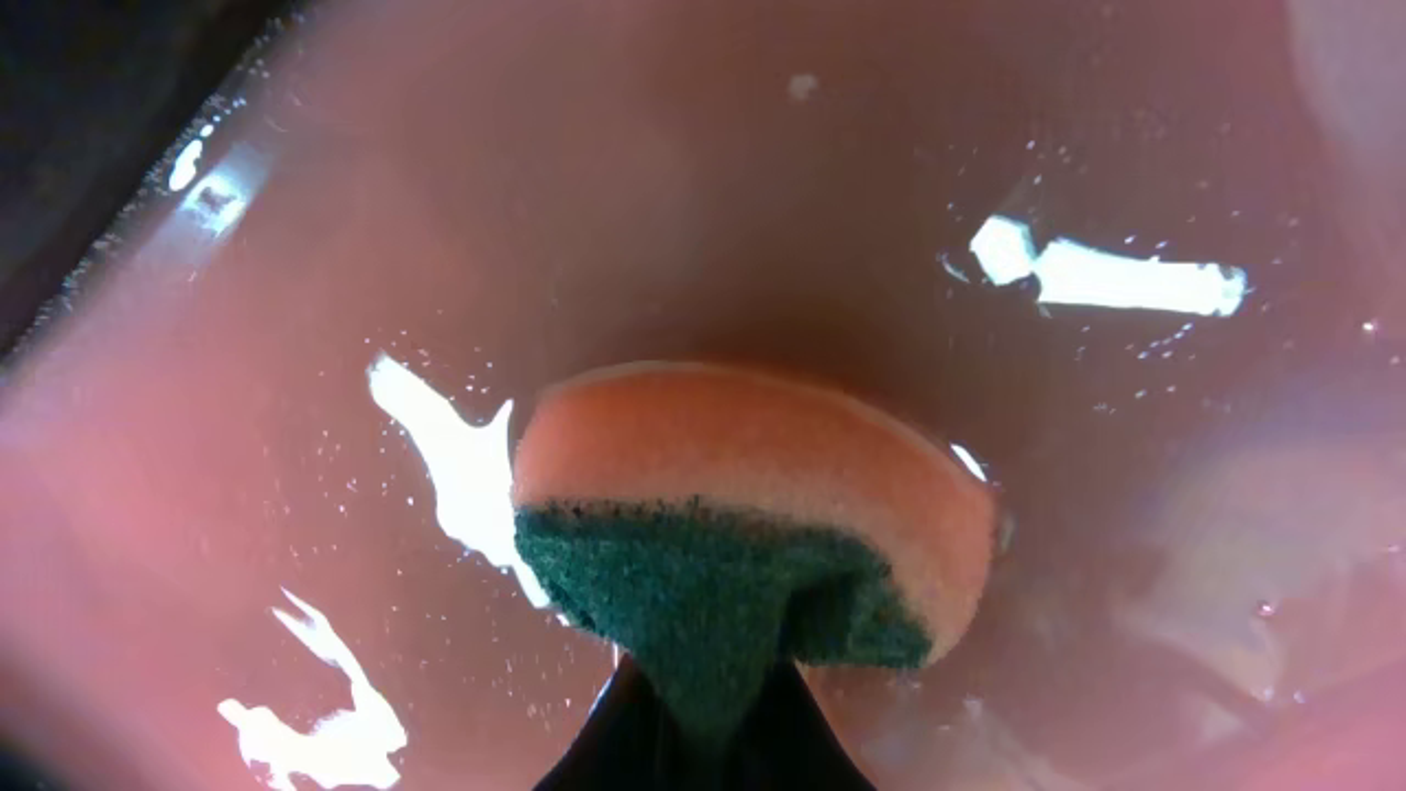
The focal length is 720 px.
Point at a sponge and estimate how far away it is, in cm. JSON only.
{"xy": [754, 528], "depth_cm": 7.2}
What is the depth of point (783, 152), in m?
0.071
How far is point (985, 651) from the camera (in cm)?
8.9
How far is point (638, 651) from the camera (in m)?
0.072
